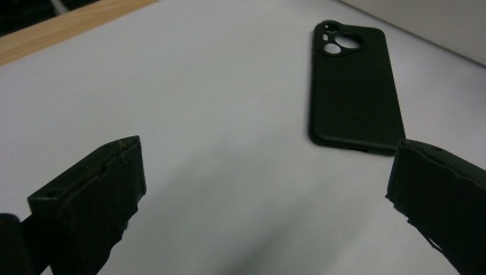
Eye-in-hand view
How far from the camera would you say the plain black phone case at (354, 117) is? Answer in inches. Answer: 8.3
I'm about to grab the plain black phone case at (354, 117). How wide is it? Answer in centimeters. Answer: 7.7
